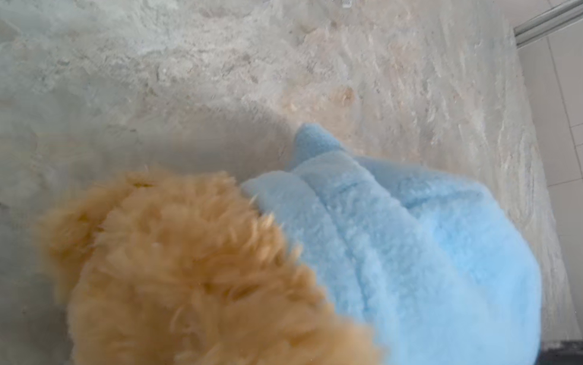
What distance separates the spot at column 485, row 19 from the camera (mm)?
665 mm

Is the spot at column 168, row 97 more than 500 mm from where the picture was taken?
no

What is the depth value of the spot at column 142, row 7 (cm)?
21.3 cm

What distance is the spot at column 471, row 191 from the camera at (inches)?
4.9 in

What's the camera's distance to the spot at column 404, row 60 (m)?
0.412 m

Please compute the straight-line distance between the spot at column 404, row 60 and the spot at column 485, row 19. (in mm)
365 mm

